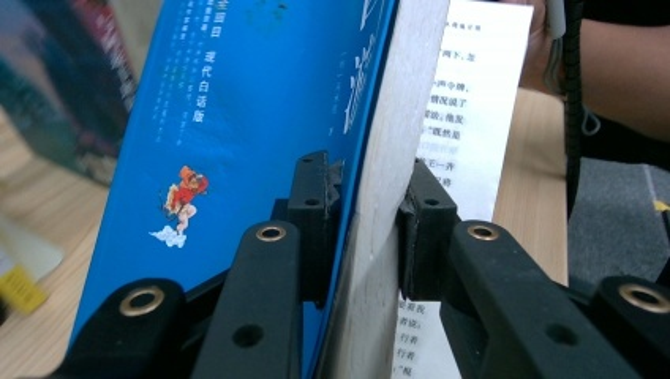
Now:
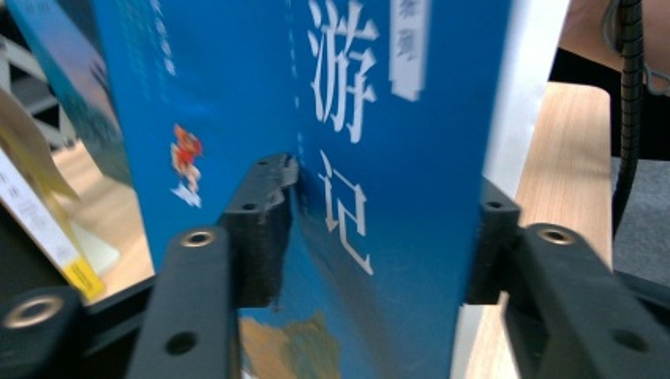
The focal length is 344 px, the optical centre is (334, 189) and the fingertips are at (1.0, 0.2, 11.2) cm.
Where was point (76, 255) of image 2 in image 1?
[9, 262]
